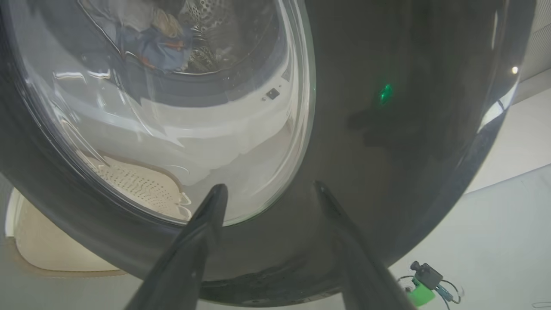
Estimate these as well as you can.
the point at (109, 298) depth value - 0.412 metres
